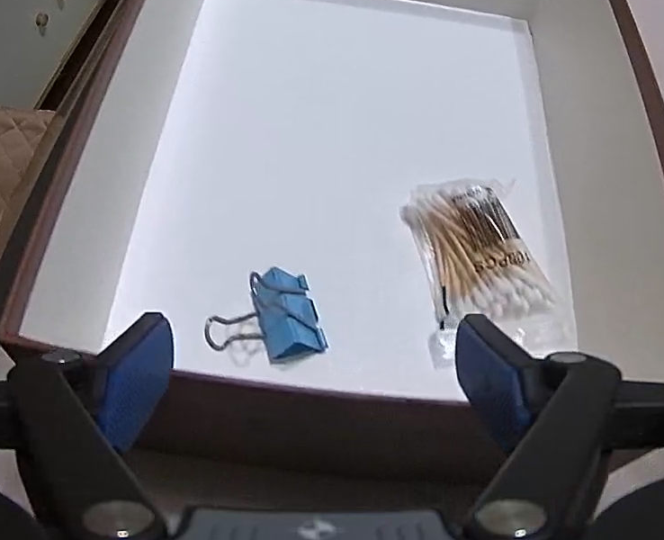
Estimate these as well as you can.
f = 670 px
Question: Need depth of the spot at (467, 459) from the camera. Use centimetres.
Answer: 25.1 centimetres

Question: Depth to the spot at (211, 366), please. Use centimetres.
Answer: 31.0 centimetres

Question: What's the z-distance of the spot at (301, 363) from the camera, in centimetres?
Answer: 31.8 centimetres

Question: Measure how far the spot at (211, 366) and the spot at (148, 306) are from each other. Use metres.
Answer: 0.044 metres

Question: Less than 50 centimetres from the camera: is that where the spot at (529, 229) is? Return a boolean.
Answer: True

